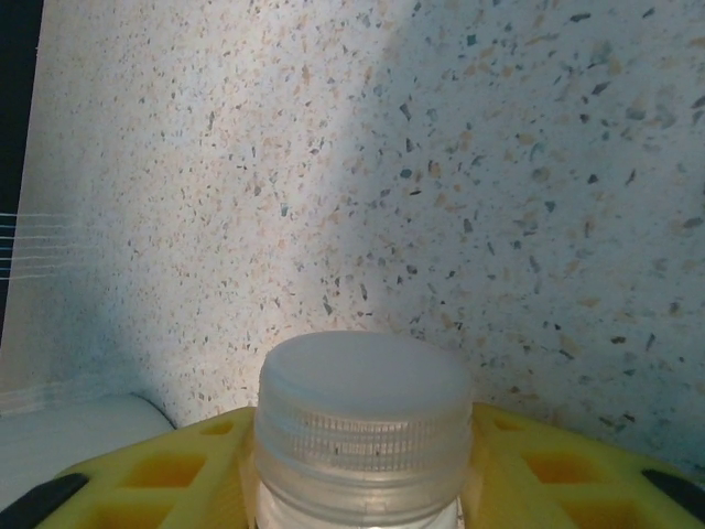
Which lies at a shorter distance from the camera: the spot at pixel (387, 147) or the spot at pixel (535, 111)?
the spot at pixel (535, 111)
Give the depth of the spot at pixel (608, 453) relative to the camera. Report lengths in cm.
roughly 6.8 cm
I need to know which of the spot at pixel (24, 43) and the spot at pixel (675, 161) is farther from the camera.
the spot at pixel (24, 43)
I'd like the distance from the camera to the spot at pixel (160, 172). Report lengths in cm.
roughly 21.1 cm
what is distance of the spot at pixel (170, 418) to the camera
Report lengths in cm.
roughly 22.0 cm
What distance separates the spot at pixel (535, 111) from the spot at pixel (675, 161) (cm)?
roughly 2.7 cm
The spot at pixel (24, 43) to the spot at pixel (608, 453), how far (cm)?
roughly 48.5 cm
